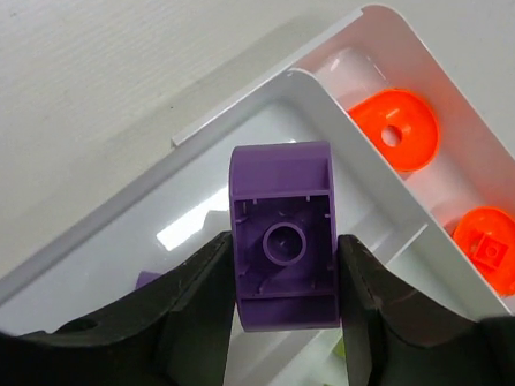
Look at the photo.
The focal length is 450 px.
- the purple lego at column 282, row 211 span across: 3 centimetres
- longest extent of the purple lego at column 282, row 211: 6 centimetres
